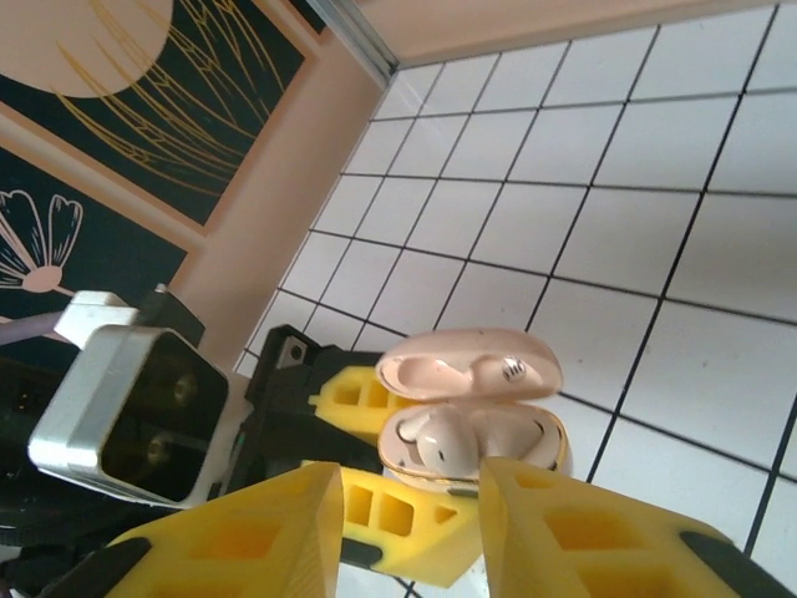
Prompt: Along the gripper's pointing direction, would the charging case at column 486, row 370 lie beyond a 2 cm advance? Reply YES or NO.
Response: YES

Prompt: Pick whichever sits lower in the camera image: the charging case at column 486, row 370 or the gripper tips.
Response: the gripper tips

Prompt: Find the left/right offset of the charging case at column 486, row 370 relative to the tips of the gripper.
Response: 2 cm right

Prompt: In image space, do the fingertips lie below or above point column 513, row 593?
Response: above

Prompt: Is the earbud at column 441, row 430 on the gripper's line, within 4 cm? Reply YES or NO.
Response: YES

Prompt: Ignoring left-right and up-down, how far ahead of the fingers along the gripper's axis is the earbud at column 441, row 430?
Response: around 3 cm

